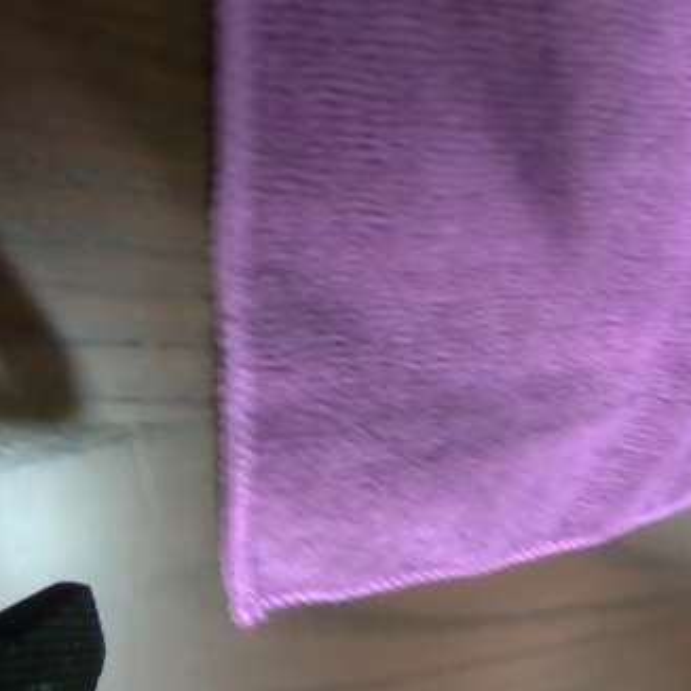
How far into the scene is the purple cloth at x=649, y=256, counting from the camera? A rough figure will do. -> 147 mm
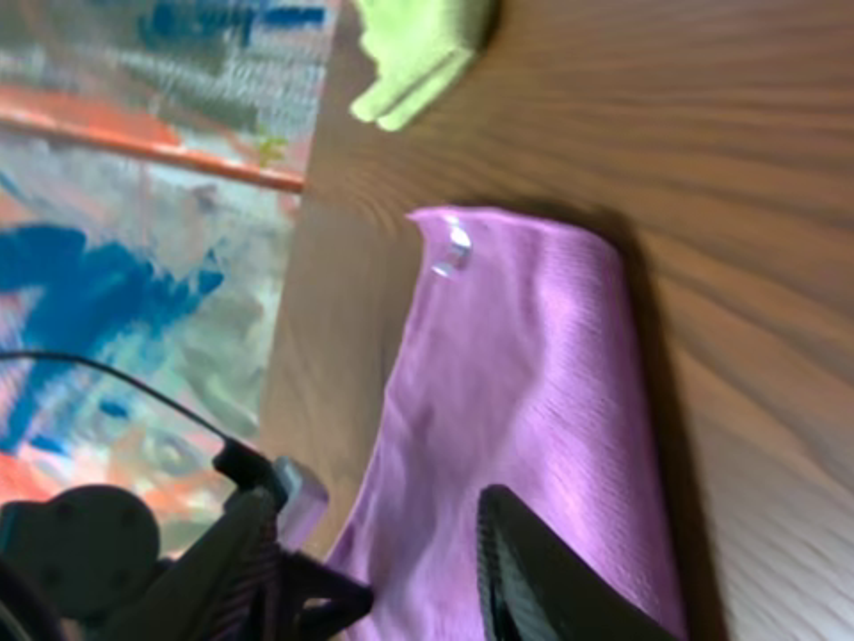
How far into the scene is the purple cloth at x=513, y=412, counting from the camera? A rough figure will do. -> 247 mm
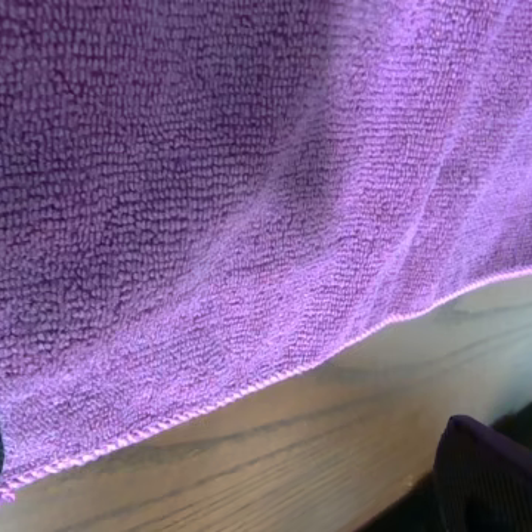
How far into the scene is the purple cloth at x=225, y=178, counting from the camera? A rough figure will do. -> 95 mm
